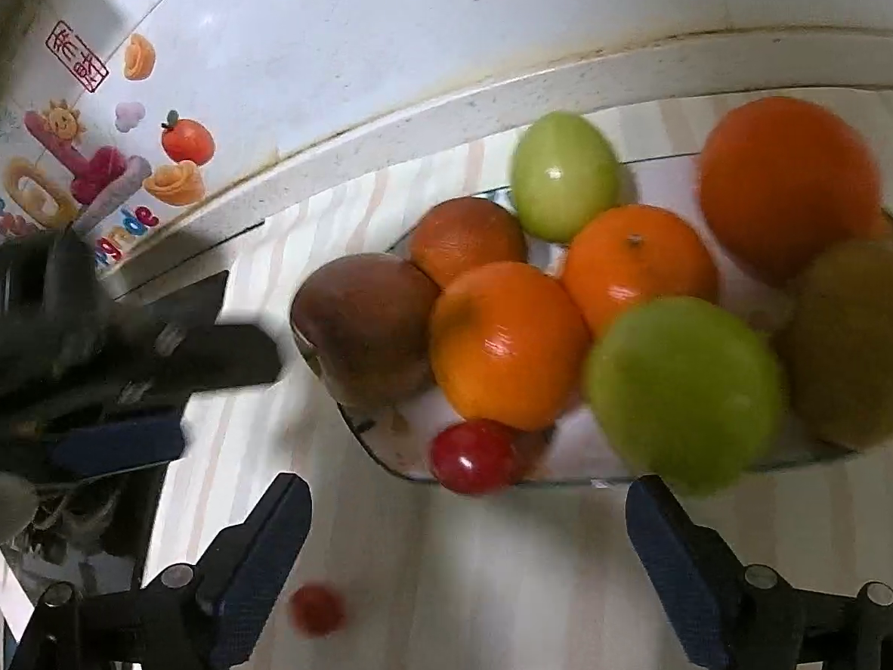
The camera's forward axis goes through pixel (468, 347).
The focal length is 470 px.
Prompt: Measured from the camera, what are the coordinates of the brownish-red apple along x right, y down, z forward? Please use centimetres.
Response: (-3.8, -0.8, 17.4)

